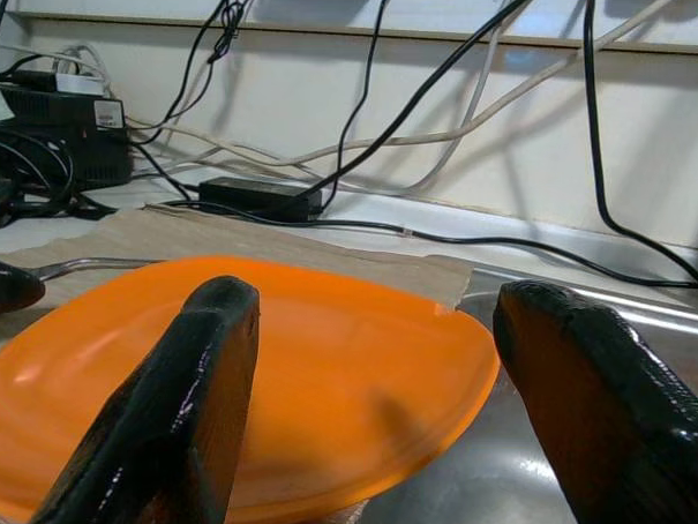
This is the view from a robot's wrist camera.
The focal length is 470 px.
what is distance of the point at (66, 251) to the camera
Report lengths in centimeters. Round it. Approximately 36 centimeters.
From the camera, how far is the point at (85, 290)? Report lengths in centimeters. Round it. Approximately 29 centimeters.
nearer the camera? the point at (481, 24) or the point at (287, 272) The point at (287, 272).
